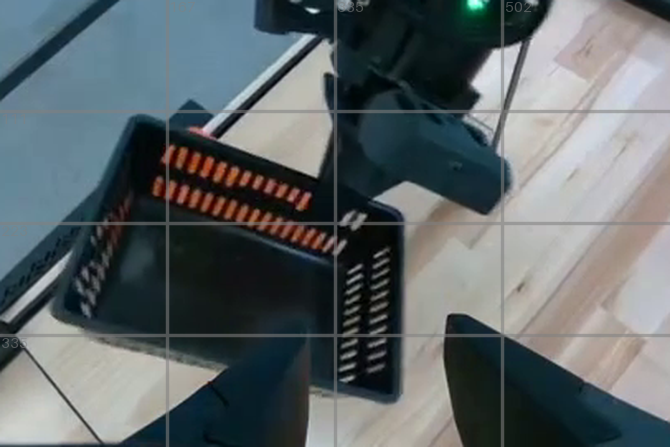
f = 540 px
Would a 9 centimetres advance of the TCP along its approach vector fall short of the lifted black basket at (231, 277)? Yes.
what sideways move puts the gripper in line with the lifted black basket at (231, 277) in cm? Left 6 centimetres.
